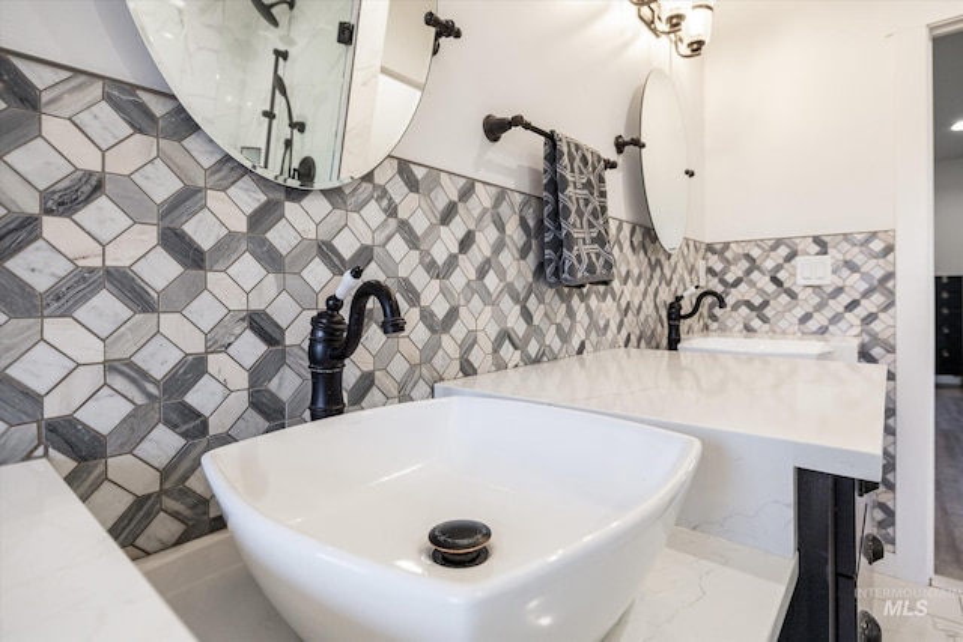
> Along the optical axis, what's the offset from the sink drain cover at (459, 543) to the white vessel sink at (762, 346)?
about 104.9 cm
> Tell me the distance from the viewpoint to the gray patterned hand towel.
about 128.5 cm
> what is distance between the white vessel sink at (762, 346) and the sink drain cover at (459, 543)
about 137.2 cm
> What is the depth value of the round mirror at (664, 160)?
about 180.0 cm
> Which is closer to where the photo was taken from, the point at (190, 167) or the point at (512, 239)?
the point at (190, 167)
